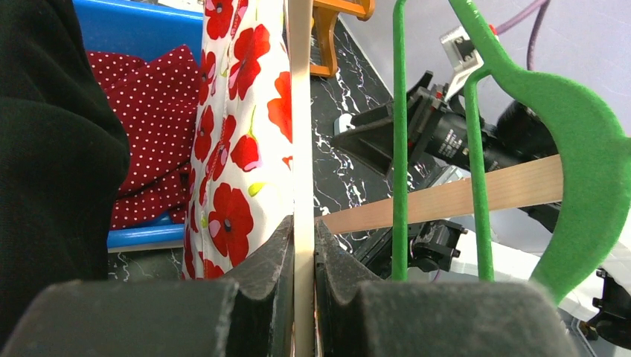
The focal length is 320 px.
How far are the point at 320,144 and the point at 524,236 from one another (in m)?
0.549

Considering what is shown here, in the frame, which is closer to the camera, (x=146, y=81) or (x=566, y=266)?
(x=566, y=266)

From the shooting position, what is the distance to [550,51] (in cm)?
54.2

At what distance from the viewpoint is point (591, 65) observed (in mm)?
515

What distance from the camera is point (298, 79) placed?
0.115 m

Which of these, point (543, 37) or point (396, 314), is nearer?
point (396, 314)

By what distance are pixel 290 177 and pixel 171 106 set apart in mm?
316

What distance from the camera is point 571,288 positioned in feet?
0.450

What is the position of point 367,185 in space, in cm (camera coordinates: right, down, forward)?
(12.1, 0.8, 67.5)

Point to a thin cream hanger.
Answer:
[300,111]

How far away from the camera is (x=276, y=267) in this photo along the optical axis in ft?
0.276

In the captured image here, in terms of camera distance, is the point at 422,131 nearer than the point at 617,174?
No

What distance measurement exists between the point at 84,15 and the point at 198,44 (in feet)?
0.466

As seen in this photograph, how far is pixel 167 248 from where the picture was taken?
46.5 centimetres

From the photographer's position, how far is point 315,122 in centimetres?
64.9

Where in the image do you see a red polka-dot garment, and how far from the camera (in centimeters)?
[156,111], 44.1 centimeters

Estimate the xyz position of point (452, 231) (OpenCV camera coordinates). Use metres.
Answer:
(0.247, 0.087, 0.555)

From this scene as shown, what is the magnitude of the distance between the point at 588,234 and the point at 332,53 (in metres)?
0.609

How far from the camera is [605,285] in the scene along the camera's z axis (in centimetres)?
43.6
